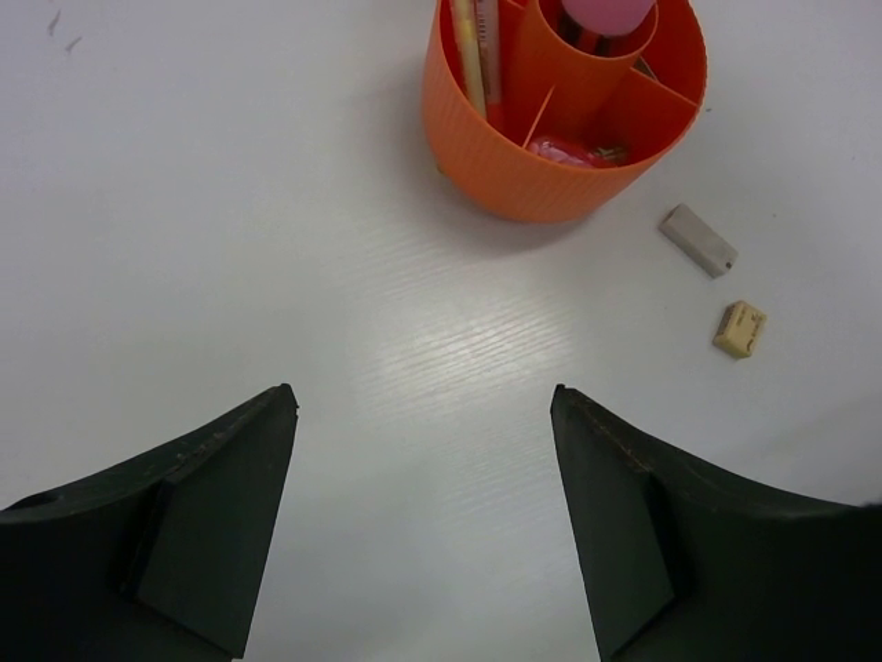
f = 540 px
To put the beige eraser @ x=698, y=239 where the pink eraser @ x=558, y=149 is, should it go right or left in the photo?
Left.
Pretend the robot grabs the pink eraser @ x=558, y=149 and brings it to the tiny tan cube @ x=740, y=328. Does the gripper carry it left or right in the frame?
Right.
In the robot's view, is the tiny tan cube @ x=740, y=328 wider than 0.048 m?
No.
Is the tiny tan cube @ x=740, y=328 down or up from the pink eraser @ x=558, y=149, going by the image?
Down.
